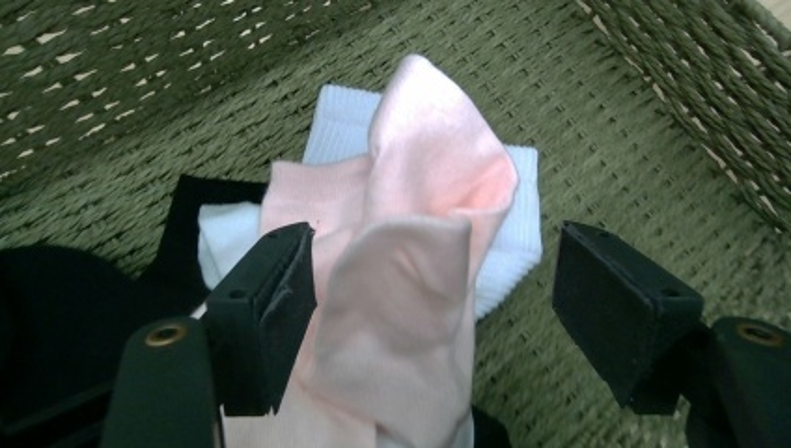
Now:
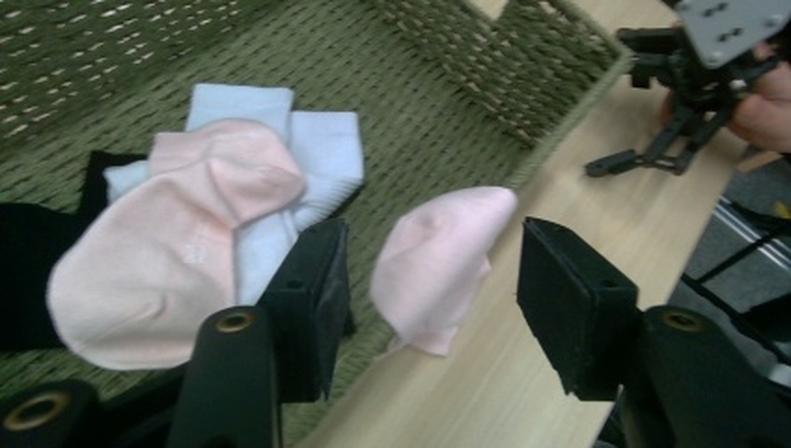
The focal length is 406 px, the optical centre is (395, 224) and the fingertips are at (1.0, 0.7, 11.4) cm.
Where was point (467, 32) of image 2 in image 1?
[725, 46]
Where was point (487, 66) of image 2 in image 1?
[743, 100]
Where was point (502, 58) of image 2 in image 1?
[782, 94]
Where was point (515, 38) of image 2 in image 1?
out of view
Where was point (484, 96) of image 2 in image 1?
[712, 139]
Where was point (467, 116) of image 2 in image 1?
[680, 166]
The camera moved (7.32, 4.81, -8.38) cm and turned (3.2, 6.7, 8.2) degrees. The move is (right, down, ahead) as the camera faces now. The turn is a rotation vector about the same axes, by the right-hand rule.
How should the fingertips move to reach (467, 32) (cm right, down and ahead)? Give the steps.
In image 1: (725, 46)
Lens distortion: small
Corrected for the turn = (725, 46) rotated by (-3.2, -6.7, -8.2) degrees = (623, 48)
Disparity in x = 623 - 467 = 156 px
Pixels from centre = 623 - 395 = 228 px
Depth = (focal length * move right - pixels from centre * move ahead) / disparity = (406 * 7.32 - 228 * (-8.38)) / 156 = (2971.92 - (-1910.64)) / 156 = 4882.56 / 156 = 31.3 cm
Right of the camera = (x - centre x) * depth / focal length = (467 - 395) * 31.3 / 406 = 5.6 cm
Down from the camera = (y - centre y) * depth / focal length = (32 - 224) * 31.3 / 406 = -14.8 cm
From the fingertips = (right, down, depth) - fingertips = (5.6, -14.8, 31.3) - (1.0, 0.7, 11.4) = (4.6, -15.5, 19.9) cm
Between the fingers? no
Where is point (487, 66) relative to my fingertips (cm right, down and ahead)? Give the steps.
In image 1: (743, 100)
Lens distortion: small
Corrected for the turn = (743, 100) rotated by (-3.2, -6.7, -8.2) degrees = (646, 93)
Disparity in x = 646 - 487 = 159 px
Pixels from centre = 646 - 395 = 251 px
Depth = (focal length * move right - pixels from centre * move ahead) / disparity = (406 * 7.32 - 251 * (-8.38)) / 159 = (2971.92 - (-2103.38)) / 159 = 5075.3 / 159 = 31.9 cm
Right of the camera = (x - centre x) * depth / focal length = (487 - 395) * 31.9 / 406 = 7.2 cm
Down from the camera = (y - centre y) * depth / focal length = (66 - 224) * 31.9 / 406 = -12.4 cm
From the fingertips = (right, down, depth) - fingertips = (7.2, -12.4, 31.9) - (1.0, 0.7, 11.4) = (6.2, -13.1, 20.5) cm
Between the fingers? no
